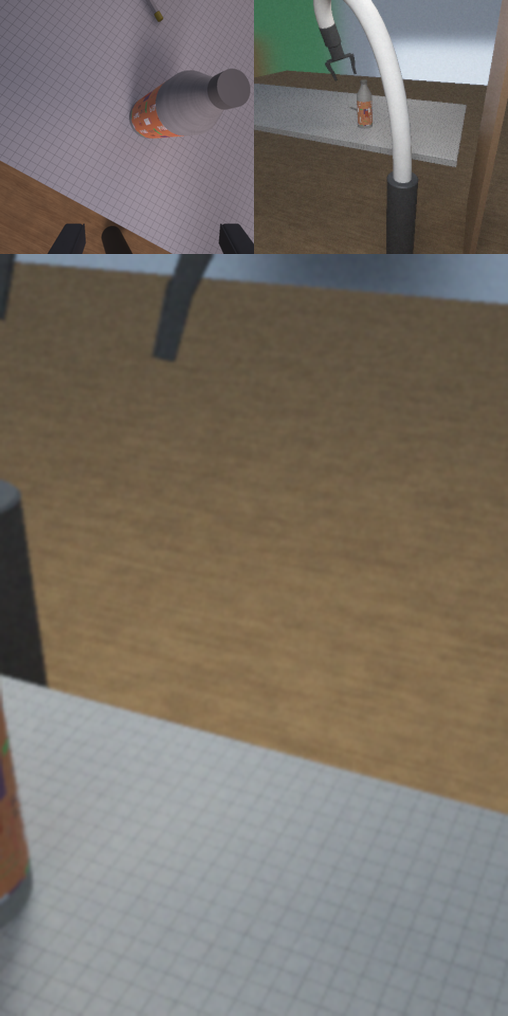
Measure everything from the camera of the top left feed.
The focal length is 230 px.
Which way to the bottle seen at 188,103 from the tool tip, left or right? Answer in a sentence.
It's right for the bottle seen at 188,103.
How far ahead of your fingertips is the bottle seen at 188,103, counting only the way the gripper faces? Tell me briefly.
Around 0.106 m to go.
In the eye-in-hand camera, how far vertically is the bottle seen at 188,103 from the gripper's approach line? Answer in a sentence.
Go 0.051 m up.
